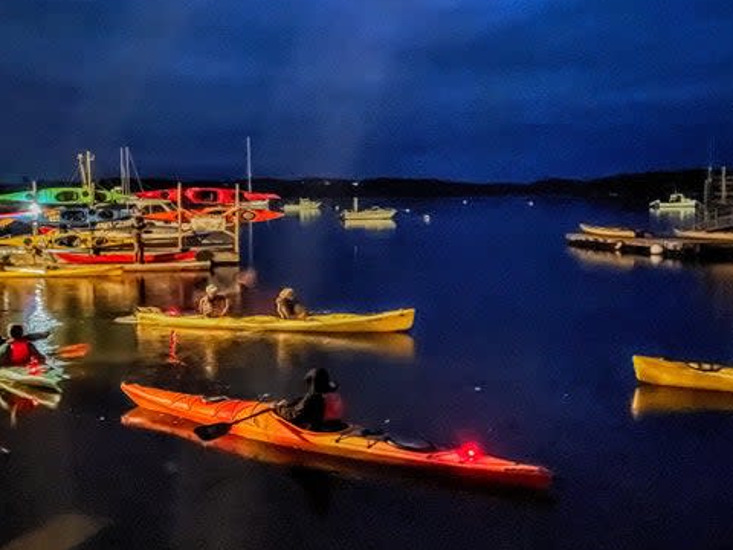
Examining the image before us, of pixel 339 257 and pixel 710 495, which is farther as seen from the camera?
pixel 339 257

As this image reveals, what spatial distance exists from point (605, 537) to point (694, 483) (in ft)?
8.99

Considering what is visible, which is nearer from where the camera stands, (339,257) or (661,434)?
(661,434)

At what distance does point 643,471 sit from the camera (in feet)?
44.7

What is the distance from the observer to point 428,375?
19866 mm

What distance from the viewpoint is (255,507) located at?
38.5 feet

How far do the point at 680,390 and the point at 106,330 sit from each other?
15.0 m

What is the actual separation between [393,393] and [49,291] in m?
19.2

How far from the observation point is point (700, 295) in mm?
33665

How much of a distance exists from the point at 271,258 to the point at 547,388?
34.3 metres

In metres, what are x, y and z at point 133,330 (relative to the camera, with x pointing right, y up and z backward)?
(-6.46, -1.55, -23.97)

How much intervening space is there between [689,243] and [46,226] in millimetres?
39024

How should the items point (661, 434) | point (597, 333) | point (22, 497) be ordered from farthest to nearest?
1. point (597, 333)
2. point (661, 434)
3. point (22, 497)

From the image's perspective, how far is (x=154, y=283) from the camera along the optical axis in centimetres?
3473

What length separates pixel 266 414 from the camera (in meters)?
13.8

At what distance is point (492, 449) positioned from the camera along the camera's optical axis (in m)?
14.6

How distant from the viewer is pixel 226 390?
17.8 m

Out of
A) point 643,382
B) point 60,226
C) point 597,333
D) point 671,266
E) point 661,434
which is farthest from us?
point 60,226

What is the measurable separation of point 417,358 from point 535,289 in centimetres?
1733

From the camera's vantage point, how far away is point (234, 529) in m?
11.1

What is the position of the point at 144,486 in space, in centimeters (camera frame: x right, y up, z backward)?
(-317, -301, -1234)

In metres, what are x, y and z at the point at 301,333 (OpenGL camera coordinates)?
(-1.75, -1.58, -23.38)

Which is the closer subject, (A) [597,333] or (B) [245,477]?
(B) [245,477]
